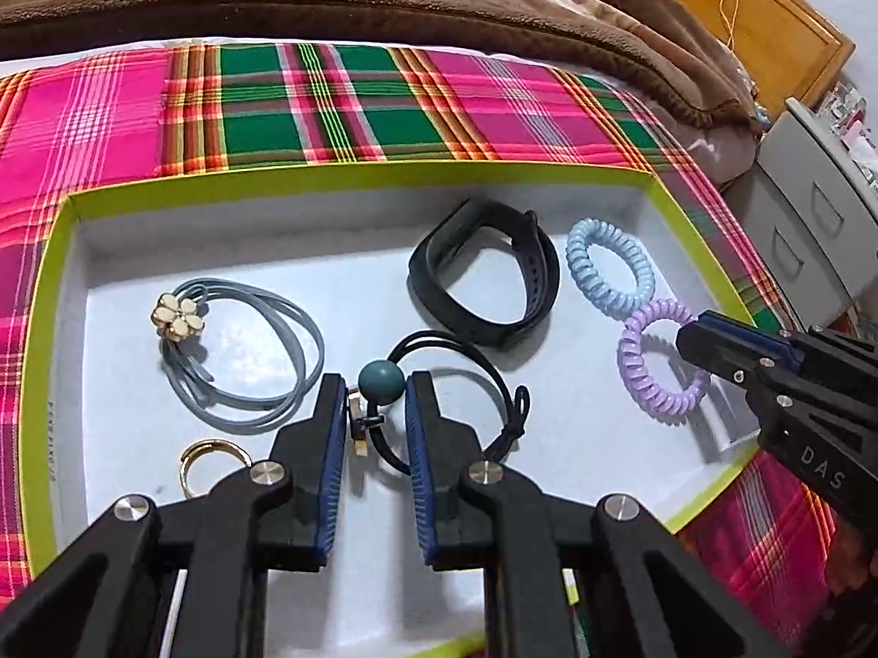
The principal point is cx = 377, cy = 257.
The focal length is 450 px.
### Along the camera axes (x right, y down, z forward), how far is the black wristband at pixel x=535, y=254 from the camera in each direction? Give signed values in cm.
(6.6, -0.7, 17.4)

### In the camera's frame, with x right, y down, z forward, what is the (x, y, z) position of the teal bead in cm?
(0.2, 3.1, 12.4)

